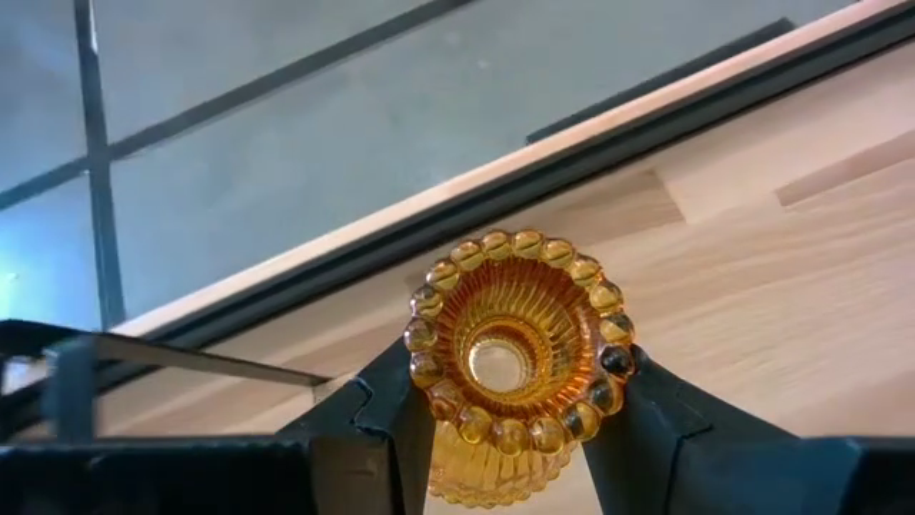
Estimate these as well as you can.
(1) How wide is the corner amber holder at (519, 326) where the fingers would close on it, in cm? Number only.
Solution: 3.7
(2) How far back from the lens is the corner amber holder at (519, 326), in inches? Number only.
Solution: 3.6
